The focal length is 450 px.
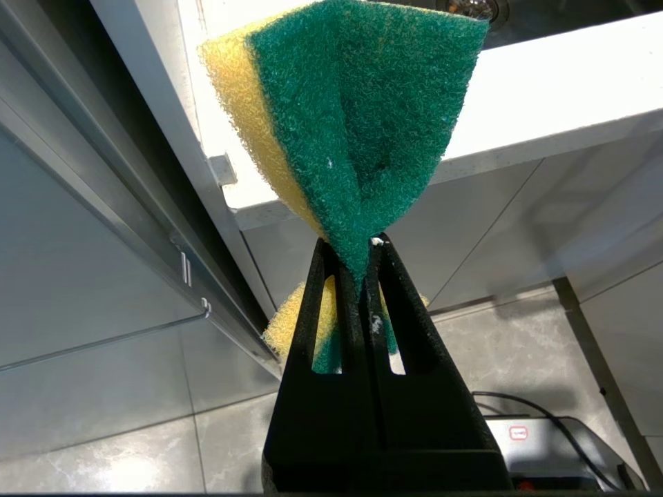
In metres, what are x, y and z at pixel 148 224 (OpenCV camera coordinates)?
(-0.124, -0.016, 0.298)

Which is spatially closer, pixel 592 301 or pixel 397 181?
pixel 397 181

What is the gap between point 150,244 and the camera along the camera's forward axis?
0.975 feet

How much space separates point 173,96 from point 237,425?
99.5 cm

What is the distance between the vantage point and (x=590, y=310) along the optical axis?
1.034 metres

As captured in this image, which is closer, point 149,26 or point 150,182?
point 149,26

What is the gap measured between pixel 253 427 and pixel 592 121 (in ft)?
3.217

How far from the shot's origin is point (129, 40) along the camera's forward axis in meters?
0.207

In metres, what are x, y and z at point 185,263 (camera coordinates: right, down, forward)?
(-0.121, 0.013, 0.365)

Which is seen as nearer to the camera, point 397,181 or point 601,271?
point 397,181

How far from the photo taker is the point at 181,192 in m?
0.352

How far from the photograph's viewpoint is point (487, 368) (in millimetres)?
1092

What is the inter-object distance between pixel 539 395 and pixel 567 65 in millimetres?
891

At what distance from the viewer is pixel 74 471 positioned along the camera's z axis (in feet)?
3.350

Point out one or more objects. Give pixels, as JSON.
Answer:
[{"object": "green-and-yellow sponge", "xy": [350, 118]}]

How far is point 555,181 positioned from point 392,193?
471 mm

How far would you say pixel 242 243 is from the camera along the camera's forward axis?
42.1 cm

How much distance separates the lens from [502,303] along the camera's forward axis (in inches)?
45.42
